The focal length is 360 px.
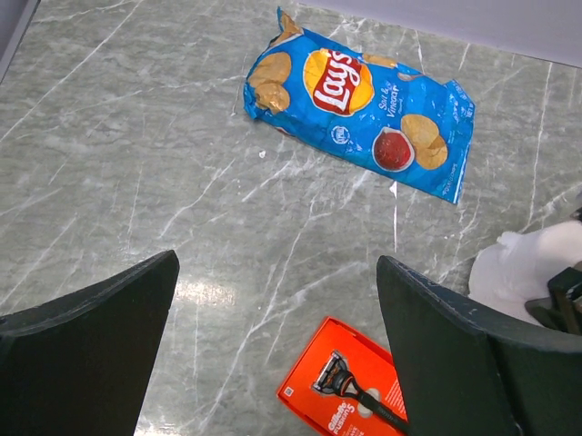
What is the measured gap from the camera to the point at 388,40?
0.546 metres

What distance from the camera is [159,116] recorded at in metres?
0.444

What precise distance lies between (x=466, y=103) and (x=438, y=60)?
114mm

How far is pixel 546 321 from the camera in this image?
29.8 centimetres

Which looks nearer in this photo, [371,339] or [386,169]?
[371,339]

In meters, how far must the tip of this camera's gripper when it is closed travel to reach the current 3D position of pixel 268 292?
0.257

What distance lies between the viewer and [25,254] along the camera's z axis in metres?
0.370

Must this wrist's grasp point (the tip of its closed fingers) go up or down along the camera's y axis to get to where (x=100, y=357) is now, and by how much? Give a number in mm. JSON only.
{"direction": "down", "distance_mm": 17}

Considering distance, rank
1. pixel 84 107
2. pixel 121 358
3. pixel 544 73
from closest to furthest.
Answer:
1. pixel 121 358
2. pixel 84 107
3. pixel 544 73

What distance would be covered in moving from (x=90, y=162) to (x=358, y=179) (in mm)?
326

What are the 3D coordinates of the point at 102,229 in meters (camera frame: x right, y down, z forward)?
(-0.207, 0.010, 0.391)

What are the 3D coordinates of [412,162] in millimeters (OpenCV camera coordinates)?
(157, -75, 455)

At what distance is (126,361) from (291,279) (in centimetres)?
30.7

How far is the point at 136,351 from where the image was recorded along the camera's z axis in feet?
0.364

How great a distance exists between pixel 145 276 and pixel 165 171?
1.082ft

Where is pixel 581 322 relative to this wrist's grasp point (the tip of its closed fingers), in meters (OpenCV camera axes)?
(0.200, 0.051, 0.085)

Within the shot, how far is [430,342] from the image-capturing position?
0.093 metres

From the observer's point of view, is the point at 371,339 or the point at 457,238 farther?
the point at 457,238

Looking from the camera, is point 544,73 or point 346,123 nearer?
point 346,123

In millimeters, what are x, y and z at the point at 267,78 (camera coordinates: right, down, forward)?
(-27, -174, 435)

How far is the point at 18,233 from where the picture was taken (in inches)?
14.78

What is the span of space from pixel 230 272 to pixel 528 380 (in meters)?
0.360

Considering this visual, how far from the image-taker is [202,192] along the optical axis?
1.385 ft

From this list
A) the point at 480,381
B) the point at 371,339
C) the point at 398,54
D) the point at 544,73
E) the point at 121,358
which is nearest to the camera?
the point at 480,381

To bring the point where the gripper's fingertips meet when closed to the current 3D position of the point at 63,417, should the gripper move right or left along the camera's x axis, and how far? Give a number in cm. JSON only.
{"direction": "left", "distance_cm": 4.4}

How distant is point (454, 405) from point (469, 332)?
0.065ft

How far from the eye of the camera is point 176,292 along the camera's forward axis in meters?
0.382
